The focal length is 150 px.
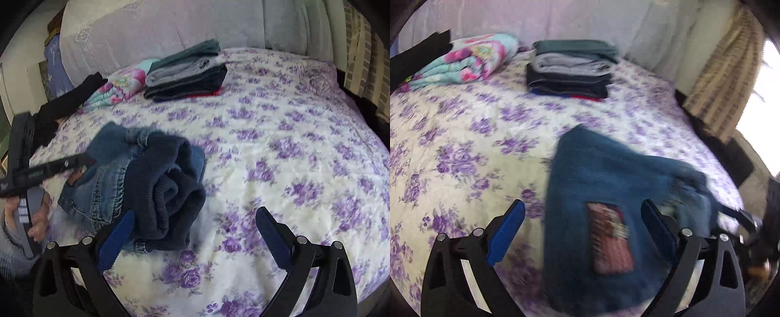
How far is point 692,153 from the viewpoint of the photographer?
17.61 inches

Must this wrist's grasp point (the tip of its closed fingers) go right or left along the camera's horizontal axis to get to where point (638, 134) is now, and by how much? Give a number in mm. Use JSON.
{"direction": "right", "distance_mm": 143}

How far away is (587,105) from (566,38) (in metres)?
0.511

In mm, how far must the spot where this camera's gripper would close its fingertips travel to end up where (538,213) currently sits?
60

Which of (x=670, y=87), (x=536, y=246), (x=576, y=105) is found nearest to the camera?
(x=536, y=246)

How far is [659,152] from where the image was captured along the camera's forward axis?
34.6 cm

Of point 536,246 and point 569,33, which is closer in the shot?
point 536,246

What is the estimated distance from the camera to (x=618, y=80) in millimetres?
661

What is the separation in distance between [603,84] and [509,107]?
287mm

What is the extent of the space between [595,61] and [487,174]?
1.307 ft

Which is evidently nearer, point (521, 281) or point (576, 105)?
point (521, 281)

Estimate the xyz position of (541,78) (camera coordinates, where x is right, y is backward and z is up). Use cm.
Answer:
(-10.4, -32.6, 20.5)

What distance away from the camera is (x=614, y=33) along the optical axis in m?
0.570

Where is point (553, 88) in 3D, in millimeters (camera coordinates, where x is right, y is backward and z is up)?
(-80, -364, 191)

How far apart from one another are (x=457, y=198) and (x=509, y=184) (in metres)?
0.068

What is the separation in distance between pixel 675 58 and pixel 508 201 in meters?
1.219

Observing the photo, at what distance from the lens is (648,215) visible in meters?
0.098

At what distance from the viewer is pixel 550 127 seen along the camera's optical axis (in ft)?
0.904

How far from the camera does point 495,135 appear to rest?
21.0 centimetres

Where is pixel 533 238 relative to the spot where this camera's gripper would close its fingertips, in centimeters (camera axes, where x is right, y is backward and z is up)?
(-5.0, 0.0, -4.4)

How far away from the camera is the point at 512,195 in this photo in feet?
0.516

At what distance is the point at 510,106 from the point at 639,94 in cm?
64.3

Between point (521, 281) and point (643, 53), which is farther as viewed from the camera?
point (643, 53)

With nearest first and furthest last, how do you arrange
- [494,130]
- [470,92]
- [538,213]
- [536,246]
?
[536,246] < [538,213] < [494,130] < [470,92]

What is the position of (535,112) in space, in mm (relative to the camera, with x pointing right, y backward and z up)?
(-101, -296, 103)

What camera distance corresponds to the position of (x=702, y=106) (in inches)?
22.81

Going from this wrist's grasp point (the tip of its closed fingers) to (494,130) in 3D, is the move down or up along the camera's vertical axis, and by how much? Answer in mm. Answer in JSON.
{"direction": "up", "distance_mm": 86}
